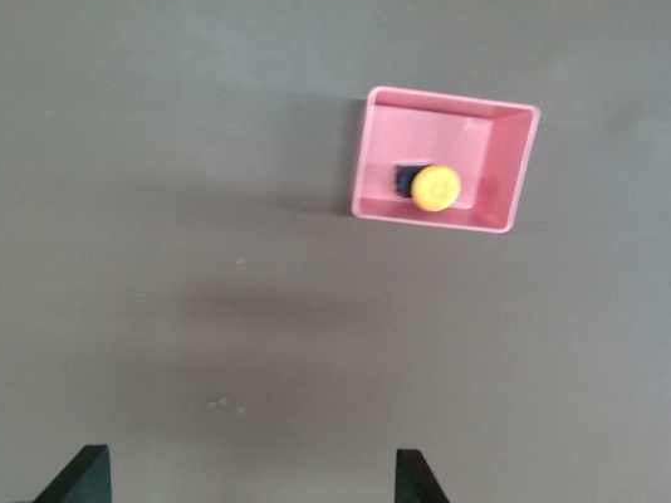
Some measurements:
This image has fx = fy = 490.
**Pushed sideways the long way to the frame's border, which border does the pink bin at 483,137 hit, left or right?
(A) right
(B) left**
B

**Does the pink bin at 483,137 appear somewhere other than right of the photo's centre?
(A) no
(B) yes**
A

